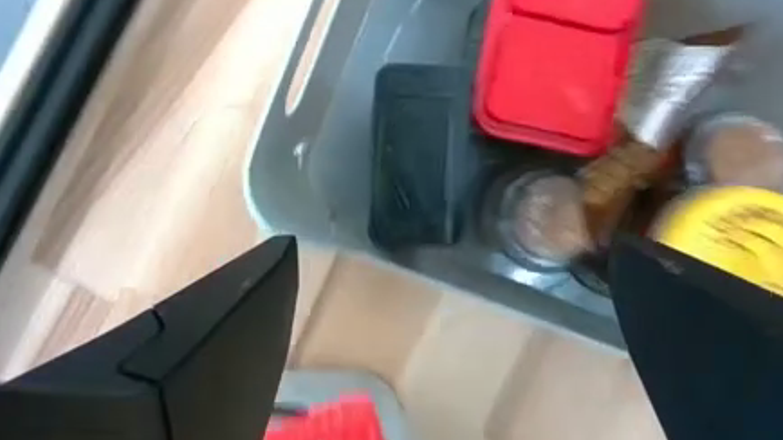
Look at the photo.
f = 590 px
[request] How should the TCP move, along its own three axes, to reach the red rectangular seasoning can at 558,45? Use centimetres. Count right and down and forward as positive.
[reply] [3.8, -2.5, 8.6]
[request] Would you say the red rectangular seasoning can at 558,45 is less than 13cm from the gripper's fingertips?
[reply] yes
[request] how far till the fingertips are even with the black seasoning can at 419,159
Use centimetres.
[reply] 7.2
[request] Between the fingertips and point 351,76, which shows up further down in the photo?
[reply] the fingertips
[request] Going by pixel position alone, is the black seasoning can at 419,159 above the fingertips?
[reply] yes
